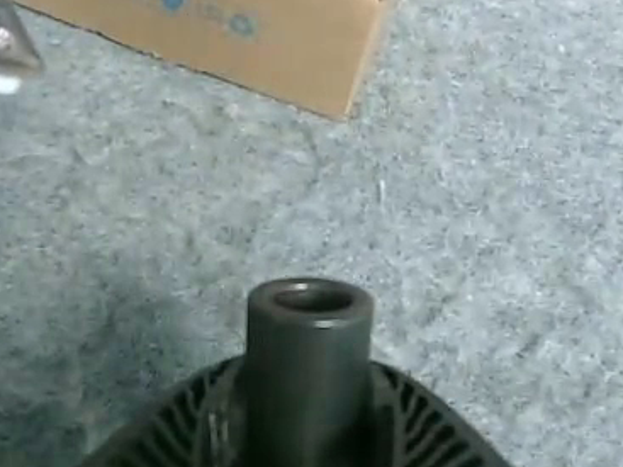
How far does the camera sit from the cardboard box near column 275, row 38? approximately 22.9 centimeters
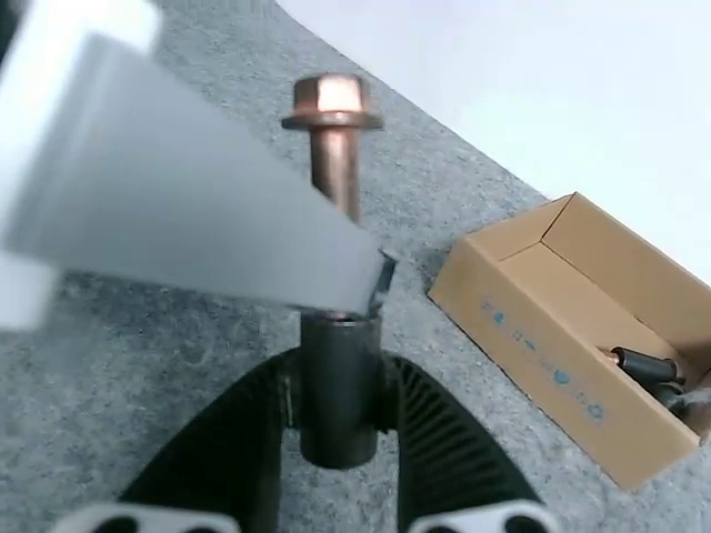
How far does the camera sit from the dark grey sleeve near column 336, row 379? approximately 10.6 centimeters
